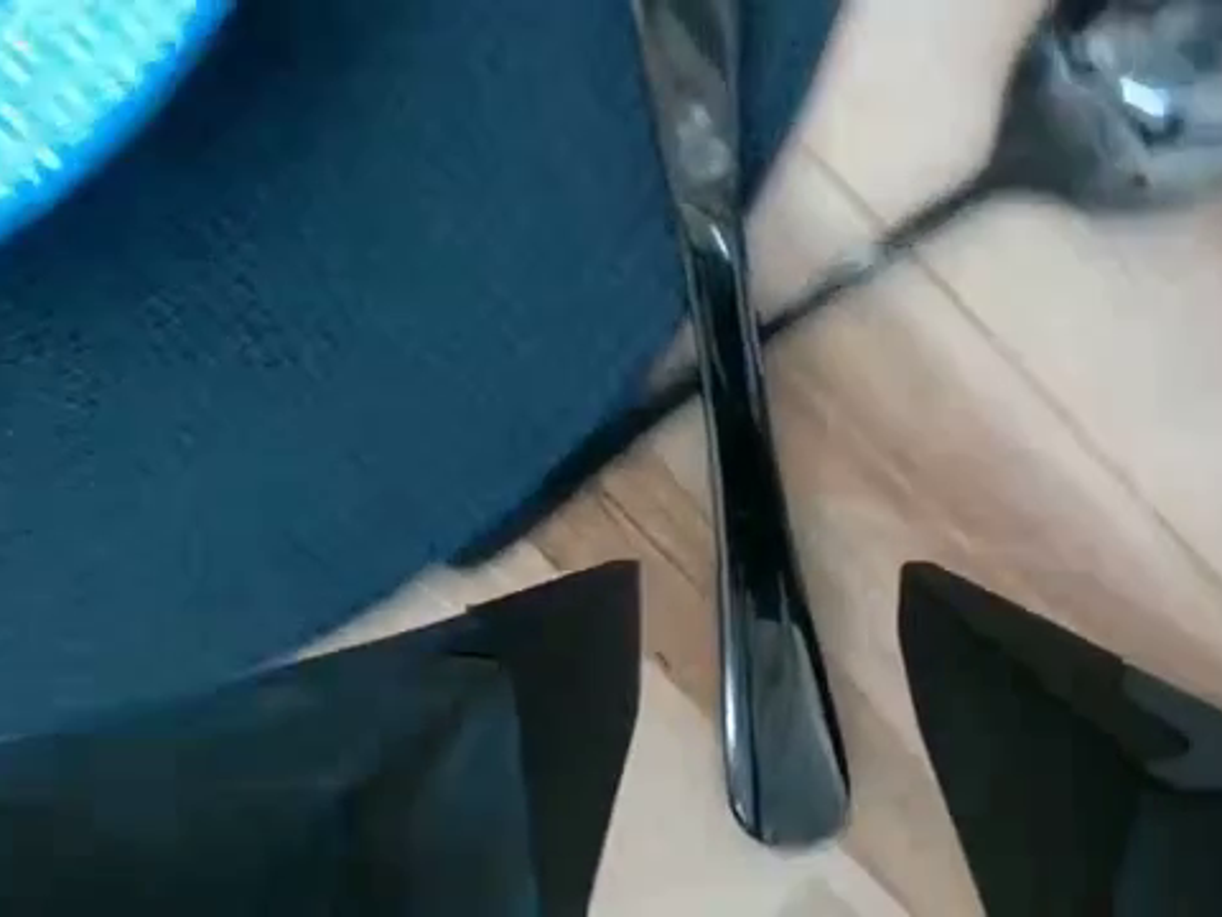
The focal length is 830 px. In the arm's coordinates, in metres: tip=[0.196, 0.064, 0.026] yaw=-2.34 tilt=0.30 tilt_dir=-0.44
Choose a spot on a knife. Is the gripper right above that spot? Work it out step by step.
Knife: at (731, 513)
Spot straight below the gripper: (782, 555)
Error right in the image ≈ -0.008 m
Error up in the image ≈ 0.007 m
Image right, in the arm's axes = (cos(yaw), sin(yaw)) = (cos(-2.34), sin(-2.34)) = (-0.696, -0.718)
Image up, in the arm's axes = (-sin(yaw), cos(yaw)) = (0.718, -0.696)
Move = error right × image right + error up × image up = -0.008 × (-0.696, -0.718) + 0.007 × (0.718, -0.696) = (0.011, 0.001) m
New position = tip + move = (0.196, 0.064) + (0.011, 0.001) = (0.207, 0.065) m
Length of the move = √(0.011² + 0.001²) = 0.011 m
Lined up (within 0.02 m)? 0.011 < 0.02, so yes
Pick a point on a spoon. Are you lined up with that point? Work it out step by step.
Spoon: at (1164, 90)
Spot straight below the gripper: (782, 555)
Error right in the image ≈ 0.062 m
Error up in the image ≈ 0.077 m
Image right, in the arm's axes = (cos(yaw), sin(yaw)) = (cos(-2.34), sin(-2.34)) = (-0.696, -0.718)
Image up, in the arm's axes = (-sin(yaw), cos(yaw)) = (0.718, -0.696)
Move = error right × image right + error up × image up = 0.062 × (-0.696, -0.718) + 0.077 × (0.718, -0.696) = (0.012, -0.098) m
New position = tip + move = (0.196, 0.064) + (0.012, -0.098) = (0.208, -0.034) m
Length of the move = √(0.012² + (-0.098)²) = 0.099 m
Lined up (within 0.02 m)? 0.099 ≥ 0.02, so no
